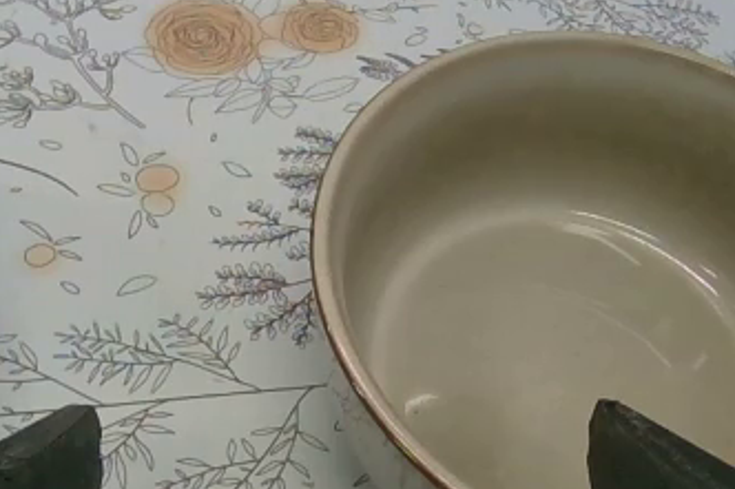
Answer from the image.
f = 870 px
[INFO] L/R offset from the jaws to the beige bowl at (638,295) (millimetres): right by 79
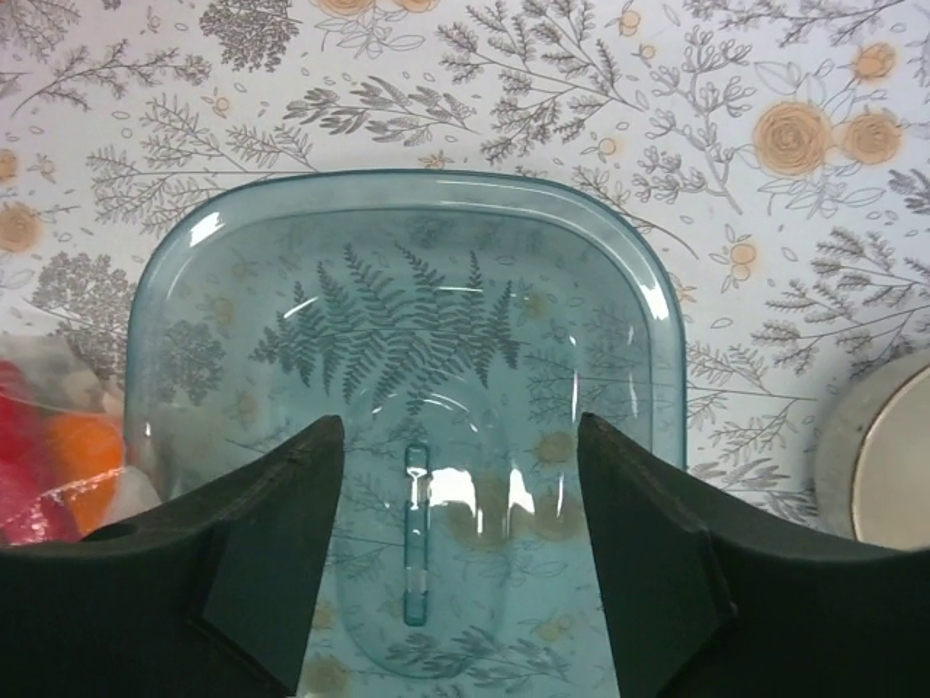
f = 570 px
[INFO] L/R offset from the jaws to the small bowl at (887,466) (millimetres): right by 224
